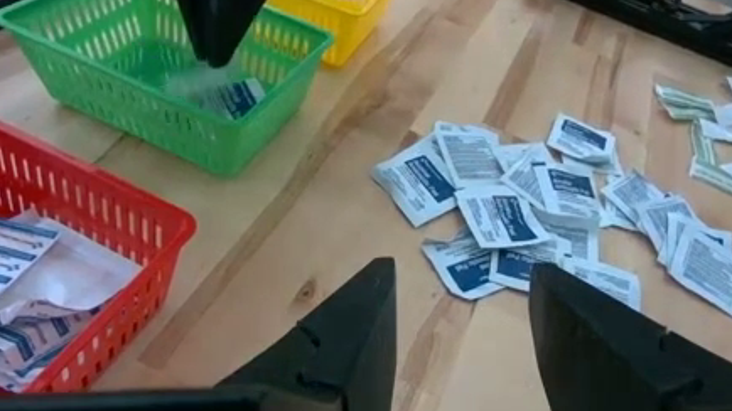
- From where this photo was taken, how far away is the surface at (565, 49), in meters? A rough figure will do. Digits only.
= 0.51
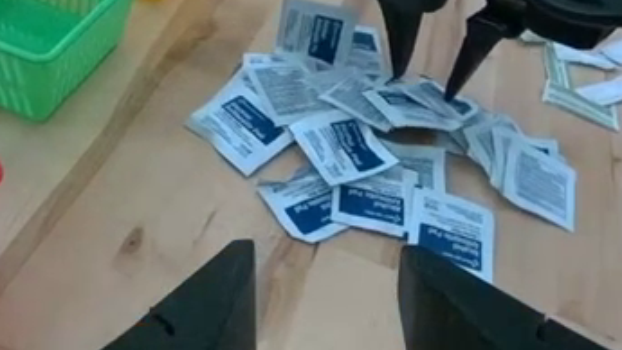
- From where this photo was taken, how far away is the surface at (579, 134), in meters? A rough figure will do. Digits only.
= 0.43
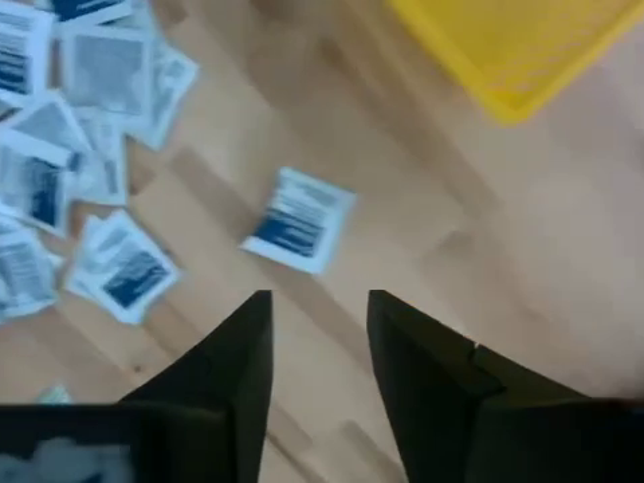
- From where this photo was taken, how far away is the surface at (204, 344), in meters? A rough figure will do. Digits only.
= 0.07
